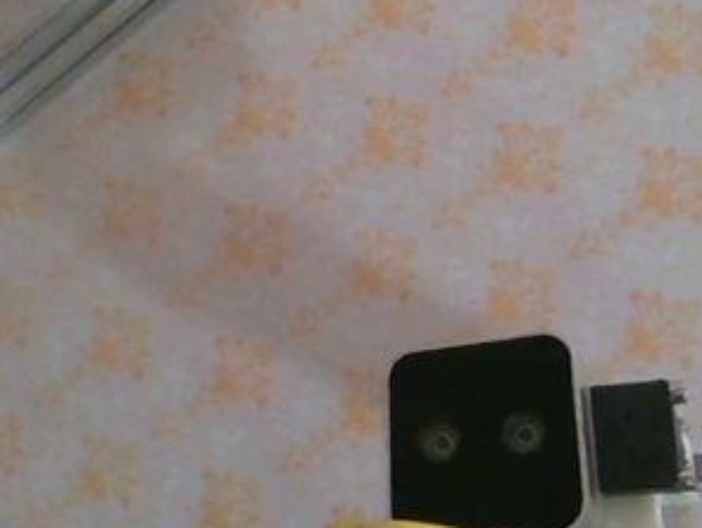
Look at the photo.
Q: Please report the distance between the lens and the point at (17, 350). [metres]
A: 0.686
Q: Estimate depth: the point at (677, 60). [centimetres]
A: 62.0
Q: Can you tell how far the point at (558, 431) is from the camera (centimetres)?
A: 18.9
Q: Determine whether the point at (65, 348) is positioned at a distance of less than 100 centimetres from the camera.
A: yes
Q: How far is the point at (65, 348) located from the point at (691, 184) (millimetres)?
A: 449
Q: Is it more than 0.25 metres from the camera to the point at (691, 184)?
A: yes
